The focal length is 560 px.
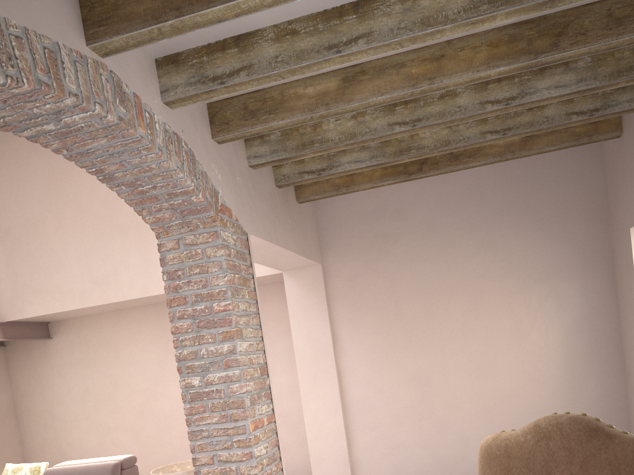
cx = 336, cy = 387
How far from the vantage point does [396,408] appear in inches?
210

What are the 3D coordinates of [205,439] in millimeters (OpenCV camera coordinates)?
(-757, 304, 3265)

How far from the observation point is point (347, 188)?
459 centimetres

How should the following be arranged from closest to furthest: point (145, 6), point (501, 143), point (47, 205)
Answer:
point (145, 6) → point (501, 143) → point (47, 205)

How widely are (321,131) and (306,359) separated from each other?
232 centimetres

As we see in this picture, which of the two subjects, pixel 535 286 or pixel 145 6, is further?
pixel 535 286

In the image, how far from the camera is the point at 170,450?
6.69 m

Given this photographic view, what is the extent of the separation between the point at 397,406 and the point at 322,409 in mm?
727

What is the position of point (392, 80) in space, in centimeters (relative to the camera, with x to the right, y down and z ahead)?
(29, -158, 289)

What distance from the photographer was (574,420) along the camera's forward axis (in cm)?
127

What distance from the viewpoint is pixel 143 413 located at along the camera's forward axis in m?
6.72

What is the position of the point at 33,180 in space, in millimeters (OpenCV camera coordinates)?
(-3217, -2195, 5962)

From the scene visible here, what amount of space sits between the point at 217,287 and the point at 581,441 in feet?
7.75

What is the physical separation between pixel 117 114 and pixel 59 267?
4.27 metres

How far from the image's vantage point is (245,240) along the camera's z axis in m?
3.48

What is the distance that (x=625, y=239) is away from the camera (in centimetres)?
436

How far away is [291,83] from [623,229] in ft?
9.39

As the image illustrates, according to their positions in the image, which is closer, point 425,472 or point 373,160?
point 373,160

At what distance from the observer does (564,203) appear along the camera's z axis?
4.82 metres

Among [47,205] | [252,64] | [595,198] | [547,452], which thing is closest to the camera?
[547,452]

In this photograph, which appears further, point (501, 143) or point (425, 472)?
point (425, 472)

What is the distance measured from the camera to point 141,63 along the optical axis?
2.48m

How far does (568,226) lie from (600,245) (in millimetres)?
319
